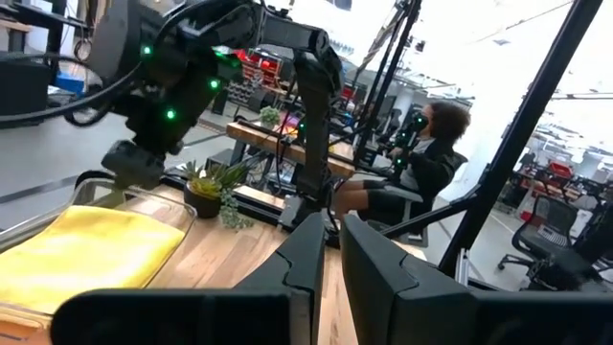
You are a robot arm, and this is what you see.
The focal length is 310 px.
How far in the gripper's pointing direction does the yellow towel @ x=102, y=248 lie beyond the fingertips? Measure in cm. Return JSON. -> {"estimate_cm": 24.6}
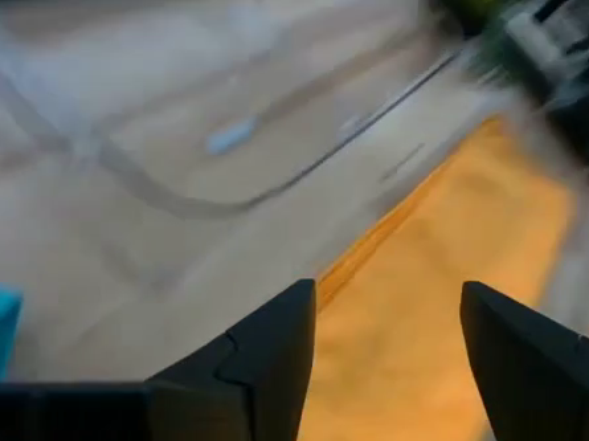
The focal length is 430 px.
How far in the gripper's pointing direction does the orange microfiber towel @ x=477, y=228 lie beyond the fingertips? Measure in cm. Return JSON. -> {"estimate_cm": 27.8}
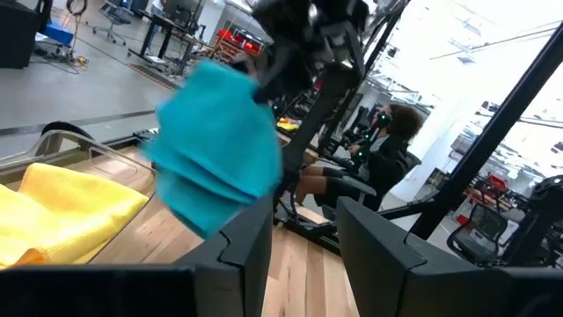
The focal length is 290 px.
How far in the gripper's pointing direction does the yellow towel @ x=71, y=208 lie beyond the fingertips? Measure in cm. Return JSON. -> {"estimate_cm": 20.5}
